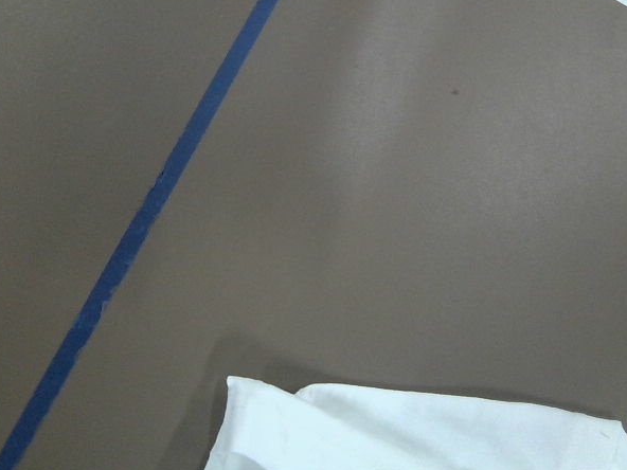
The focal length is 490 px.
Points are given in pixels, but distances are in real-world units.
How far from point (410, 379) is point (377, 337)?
0.029m

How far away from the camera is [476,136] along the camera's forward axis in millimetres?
309

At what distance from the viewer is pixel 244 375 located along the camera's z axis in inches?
9.98

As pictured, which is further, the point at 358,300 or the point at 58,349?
the point at 358,300

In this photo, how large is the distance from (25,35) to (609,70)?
14.46 inches

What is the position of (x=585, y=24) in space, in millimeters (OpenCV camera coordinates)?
(189, -146, 343)

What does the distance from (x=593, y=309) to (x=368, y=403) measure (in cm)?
15.6

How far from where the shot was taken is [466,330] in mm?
284

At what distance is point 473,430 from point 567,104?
0.714ft

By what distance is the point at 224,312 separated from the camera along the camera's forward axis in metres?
0.257

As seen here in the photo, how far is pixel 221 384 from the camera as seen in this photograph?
0.822 ft

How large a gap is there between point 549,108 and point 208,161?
223 mm

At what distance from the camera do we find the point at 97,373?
0.239 m

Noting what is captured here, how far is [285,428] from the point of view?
0.802ft

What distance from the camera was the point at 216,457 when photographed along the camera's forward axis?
23.9 centimetres

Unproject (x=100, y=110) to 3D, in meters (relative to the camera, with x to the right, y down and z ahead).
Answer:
(-0.114, -0.067, 0.261)

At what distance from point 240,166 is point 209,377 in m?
0.113

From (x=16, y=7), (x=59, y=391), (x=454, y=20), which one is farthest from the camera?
(x=454, y=20)

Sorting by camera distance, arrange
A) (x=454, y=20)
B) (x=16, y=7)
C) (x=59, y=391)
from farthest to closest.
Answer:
1. (x=454, y=20)
2. (x=16, y=7)
3. (x=59, y=391)

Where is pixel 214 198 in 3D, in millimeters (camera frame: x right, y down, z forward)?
(-54, -20, 267)

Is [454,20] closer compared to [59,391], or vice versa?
[59,391]

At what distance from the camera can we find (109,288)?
0.810 feet

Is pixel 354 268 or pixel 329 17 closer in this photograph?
pixel 354 268
